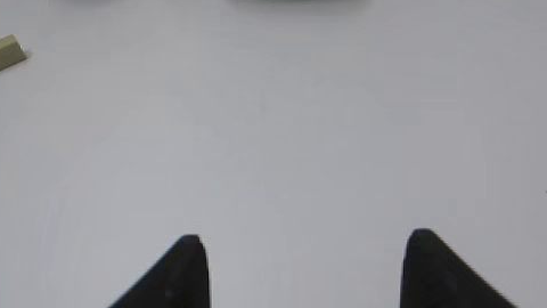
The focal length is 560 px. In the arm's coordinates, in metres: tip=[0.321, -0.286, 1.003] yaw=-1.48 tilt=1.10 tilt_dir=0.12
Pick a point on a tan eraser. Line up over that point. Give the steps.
Tan eraser: pixel (0, 54)
Where the gripper would land: below the picture
Error right in the picture ≈ -0.258 m
Error up in the picture ≈ 0.309 m
Picture right, in the arm's axes = (cos(yaw), sin(yaw)) = (cos(-1.48), sin(-1.48)) = (0.091, -0.996)
Picture up, in the arm's axes = (-sin(yaw), cos(yaw)) = (0.996, 0.091)
Move = error right × picture right + error up × picture up = -0.258 × (0.091, -0.996) + 0.309 × (0.996, 0.091) = (0.284, 0.285) m
New position = tip + move = (0.321, -0.286) + (0.284, 0.285) = (0.605, -0.001) m
Length of the move = √(0.284² + 0.285²) = 0.402 m
Lined up already (within 0.02 m)? 0.402 ≥ 0.02, so no
